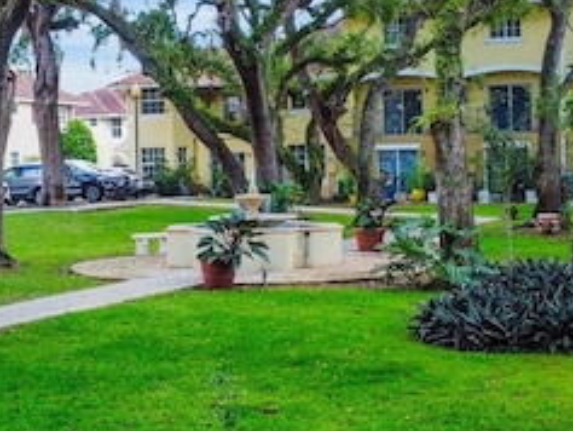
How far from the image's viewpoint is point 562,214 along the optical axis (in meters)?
21.5

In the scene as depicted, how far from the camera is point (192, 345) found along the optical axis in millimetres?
9292

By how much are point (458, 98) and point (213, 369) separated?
834 centimetres

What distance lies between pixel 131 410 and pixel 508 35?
98.2ft

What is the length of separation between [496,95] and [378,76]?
10.2m

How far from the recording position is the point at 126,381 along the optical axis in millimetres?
7832

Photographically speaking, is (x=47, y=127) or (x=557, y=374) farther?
(x=47, y=127)

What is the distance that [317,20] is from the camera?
22.2m

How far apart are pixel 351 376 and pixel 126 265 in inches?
354

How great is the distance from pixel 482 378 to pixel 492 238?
486 inches

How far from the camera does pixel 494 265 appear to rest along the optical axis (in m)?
11.5

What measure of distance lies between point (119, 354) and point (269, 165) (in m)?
11.5

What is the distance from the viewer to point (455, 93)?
50.7 ft

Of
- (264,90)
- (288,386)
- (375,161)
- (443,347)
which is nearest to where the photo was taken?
(288,386)

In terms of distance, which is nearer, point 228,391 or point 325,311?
point 228,391

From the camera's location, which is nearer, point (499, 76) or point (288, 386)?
point (288, 386)

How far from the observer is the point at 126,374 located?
810 centimetres

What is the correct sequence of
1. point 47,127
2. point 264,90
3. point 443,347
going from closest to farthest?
point 443,347 → point 264,90 → point 47,127

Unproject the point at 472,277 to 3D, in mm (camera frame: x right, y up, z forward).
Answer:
(1902, -626, 10680)

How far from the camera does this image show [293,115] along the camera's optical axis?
38417 millimetres

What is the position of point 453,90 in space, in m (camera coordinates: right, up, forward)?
(2.51, 1.88, 15.59)

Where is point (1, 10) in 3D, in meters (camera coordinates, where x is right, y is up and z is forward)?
(-4.09, 2.93, 14.57)

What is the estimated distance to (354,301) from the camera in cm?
1210
